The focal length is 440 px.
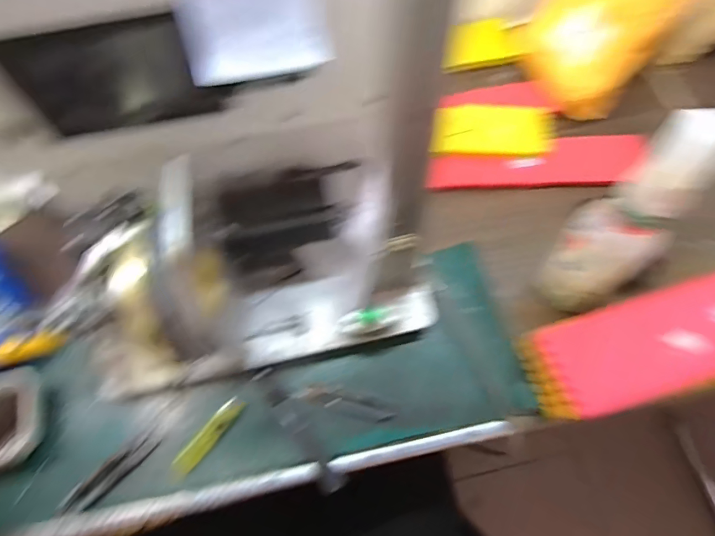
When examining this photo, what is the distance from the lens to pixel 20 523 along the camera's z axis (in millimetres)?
418

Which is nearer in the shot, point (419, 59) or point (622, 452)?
point (419, 59)

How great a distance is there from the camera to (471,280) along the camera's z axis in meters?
0.506

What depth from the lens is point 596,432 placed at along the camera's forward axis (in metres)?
1.037

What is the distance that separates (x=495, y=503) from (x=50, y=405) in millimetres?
956

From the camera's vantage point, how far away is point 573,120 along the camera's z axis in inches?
23.98

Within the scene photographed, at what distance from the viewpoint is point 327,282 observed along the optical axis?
48.8 centimetres

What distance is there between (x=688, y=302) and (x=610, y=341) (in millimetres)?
89

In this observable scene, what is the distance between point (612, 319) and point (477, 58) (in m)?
0.445

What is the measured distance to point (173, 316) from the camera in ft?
1.006

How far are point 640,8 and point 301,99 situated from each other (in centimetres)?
44.0

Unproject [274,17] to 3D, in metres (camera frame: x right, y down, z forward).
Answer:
(-0.053, -0.159, 0.282)

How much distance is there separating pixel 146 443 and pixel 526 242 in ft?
1.557

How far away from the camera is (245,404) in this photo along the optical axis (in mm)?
459

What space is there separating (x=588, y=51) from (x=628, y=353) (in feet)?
1.360

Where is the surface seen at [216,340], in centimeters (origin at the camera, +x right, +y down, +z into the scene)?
(-11.7, 6.0, 36.7)

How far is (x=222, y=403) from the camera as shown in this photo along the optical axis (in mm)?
460

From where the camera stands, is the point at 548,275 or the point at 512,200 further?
the point at 512,200

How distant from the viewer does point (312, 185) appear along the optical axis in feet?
1.455

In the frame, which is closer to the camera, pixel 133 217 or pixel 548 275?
pixel 133 217

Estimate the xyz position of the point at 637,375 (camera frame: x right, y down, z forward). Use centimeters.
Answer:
(24.3, 9.3, 38.2)

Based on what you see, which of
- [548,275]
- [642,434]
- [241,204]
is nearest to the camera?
[241,204]

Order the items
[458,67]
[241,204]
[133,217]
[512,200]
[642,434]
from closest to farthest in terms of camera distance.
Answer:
[133,217] < [241,204] < [512,200] < [458,67] < [642,434]
